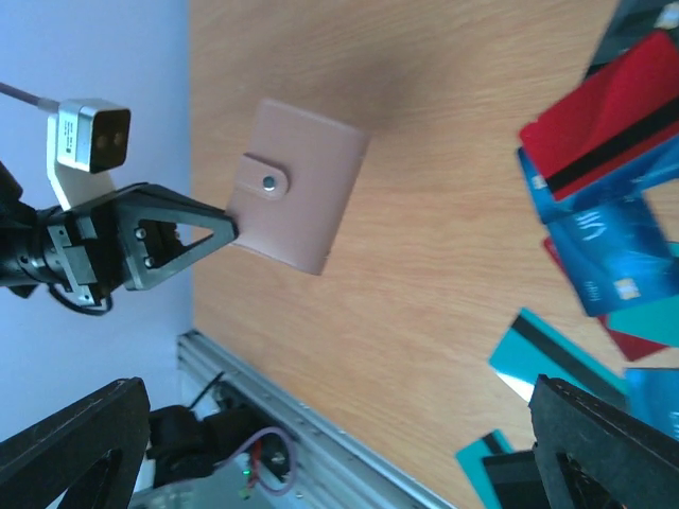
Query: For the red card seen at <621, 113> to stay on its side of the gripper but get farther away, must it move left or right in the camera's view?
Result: right
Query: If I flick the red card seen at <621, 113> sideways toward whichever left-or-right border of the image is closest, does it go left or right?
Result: right
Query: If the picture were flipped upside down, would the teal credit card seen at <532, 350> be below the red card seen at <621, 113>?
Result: no
